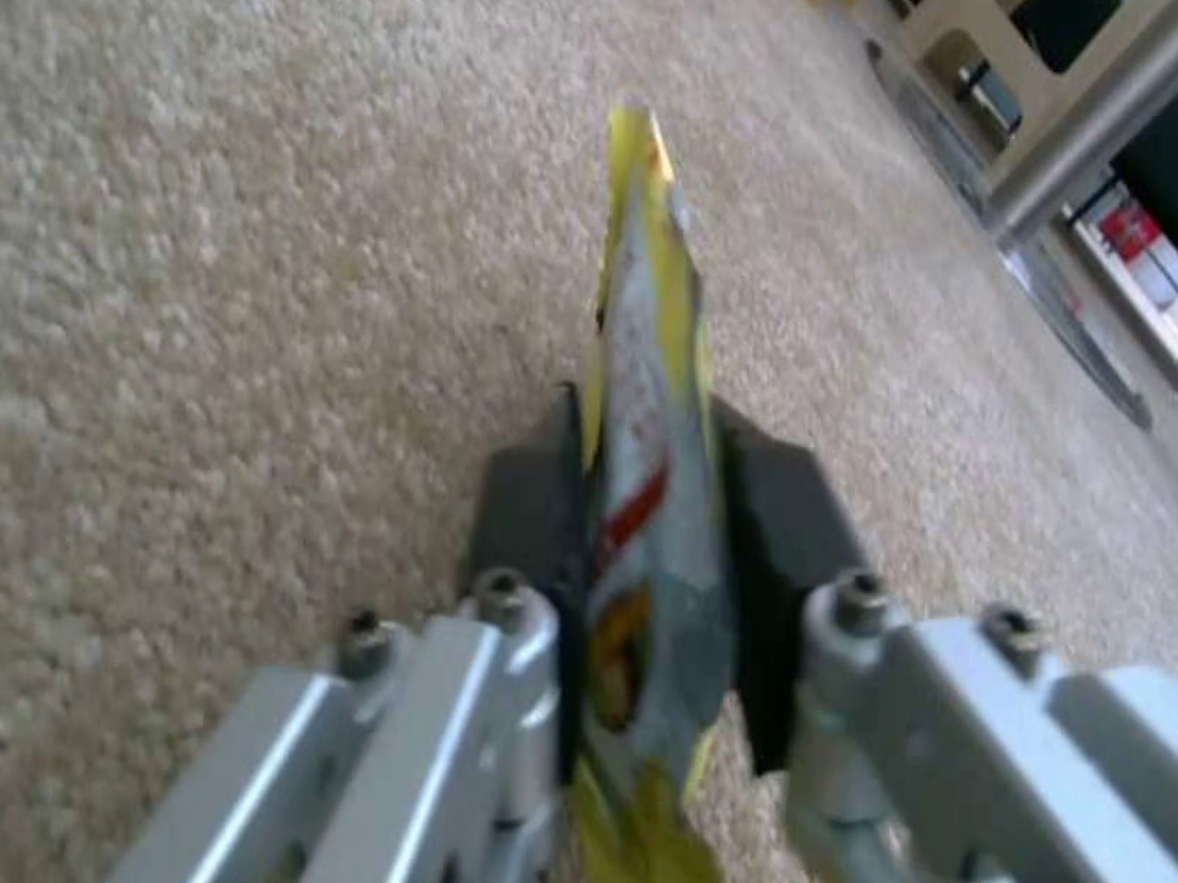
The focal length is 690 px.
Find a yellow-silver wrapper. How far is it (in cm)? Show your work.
Position in the image: (645, 305)
Edge pixels: (587, 502), (724, 501)
Apparent span = √((724 - 587)² + (502 - 501)²) = 137 px
Actual span ≈ 2.2 cm
Depth = focal length · actual span / apparent span = 690 · 2.2 / 137 = 11.1 cm
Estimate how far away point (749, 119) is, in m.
0.395
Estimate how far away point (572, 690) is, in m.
0.088
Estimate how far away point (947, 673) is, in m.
0.067
